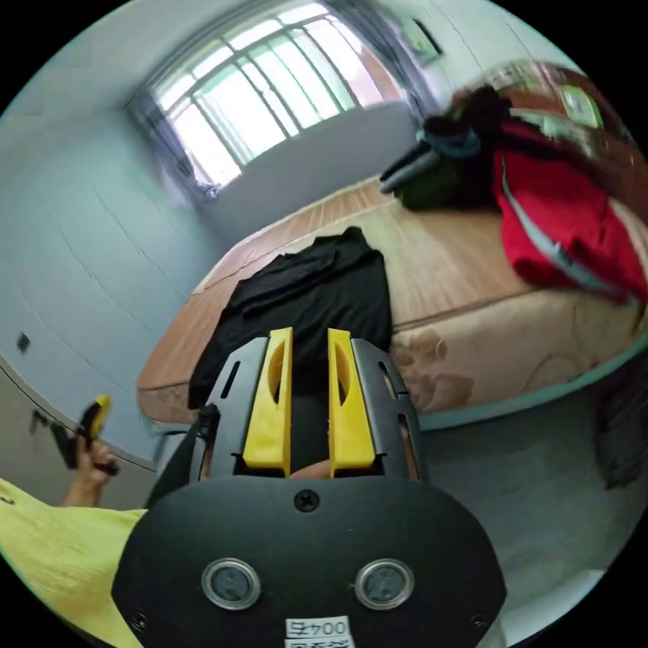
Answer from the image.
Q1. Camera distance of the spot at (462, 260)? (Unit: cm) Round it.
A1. 47 centimetres.

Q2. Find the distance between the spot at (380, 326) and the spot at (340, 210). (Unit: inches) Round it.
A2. 43 inches.

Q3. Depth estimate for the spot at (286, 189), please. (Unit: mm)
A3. 2427 millimetres.

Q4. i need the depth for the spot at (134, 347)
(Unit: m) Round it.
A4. 1.48 metres.

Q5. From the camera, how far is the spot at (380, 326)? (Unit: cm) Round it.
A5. 43 centimetres.

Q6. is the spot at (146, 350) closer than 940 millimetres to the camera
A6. No.

